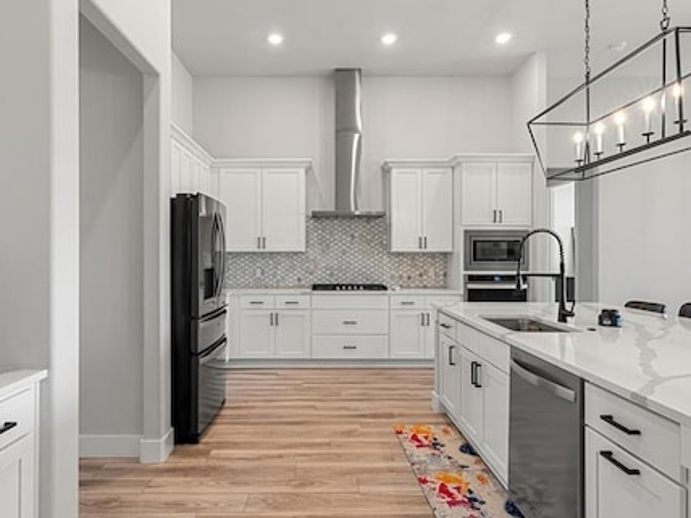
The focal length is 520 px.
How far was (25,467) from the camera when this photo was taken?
5.45 ft

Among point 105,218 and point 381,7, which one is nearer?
point 105,218

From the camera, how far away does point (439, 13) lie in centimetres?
484

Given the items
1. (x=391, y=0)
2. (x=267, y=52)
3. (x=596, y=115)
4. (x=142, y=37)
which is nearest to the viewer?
(x=142, y=37)

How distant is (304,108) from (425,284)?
2640 millimetres

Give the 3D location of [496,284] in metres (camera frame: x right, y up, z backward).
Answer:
(1.66, -0.28, -5.84)

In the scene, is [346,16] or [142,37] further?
[346,16]

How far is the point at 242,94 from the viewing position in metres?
6.38

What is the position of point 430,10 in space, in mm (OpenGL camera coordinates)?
(768, 2276, -4772)

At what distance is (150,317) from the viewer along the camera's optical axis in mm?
3073

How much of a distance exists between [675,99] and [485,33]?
10.5 feet

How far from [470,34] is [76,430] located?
4.98m

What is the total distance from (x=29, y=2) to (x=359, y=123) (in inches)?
184

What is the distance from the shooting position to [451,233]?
20.1 feet

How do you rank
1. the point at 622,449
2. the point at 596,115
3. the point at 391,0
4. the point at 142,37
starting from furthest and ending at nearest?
the point at 596,115
the point at 391,0
the point at 142,37
the point at 622,449

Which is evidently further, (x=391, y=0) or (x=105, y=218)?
(x=391, y=0)

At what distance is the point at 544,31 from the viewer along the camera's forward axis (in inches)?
207

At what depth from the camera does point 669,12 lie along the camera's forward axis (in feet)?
15.4

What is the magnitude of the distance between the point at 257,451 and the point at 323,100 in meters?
4.46

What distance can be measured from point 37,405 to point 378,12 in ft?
14.2

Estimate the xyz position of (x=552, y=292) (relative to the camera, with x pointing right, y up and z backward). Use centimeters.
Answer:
(238, -39, -610)

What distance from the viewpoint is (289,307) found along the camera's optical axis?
5.85m

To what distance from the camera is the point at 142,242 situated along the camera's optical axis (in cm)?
312
